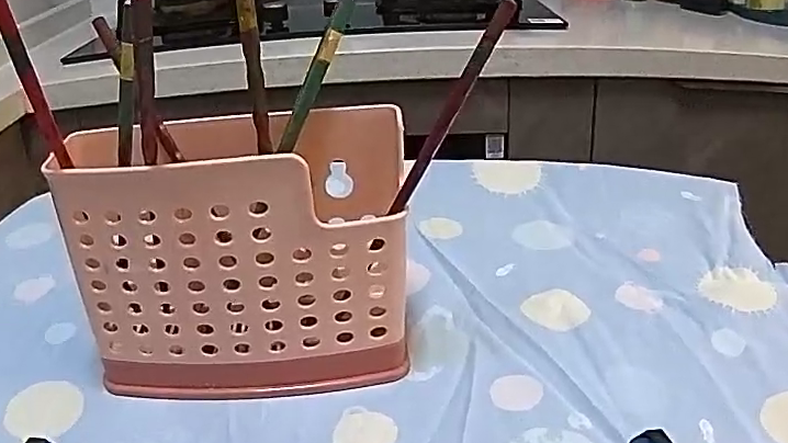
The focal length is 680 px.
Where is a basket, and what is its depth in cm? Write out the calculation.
Location: (218, 287)
Endpoints: (74, 269), (405, 243)
Apparent size = √((405 - 74)² + (269 - 243)²) = 332 px
Physical size ≈ 17.8 cm
Depth = focal length × physical size / apparent size = 680 × 17.8 / 332 = 36.5 cm
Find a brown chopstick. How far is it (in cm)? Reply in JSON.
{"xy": [505, 11], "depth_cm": 29.9}
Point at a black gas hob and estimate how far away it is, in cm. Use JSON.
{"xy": [407, 1], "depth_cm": 101.1}
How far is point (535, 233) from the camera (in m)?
0.522
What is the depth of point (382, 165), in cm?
37.5
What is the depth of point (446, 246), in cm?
51.1
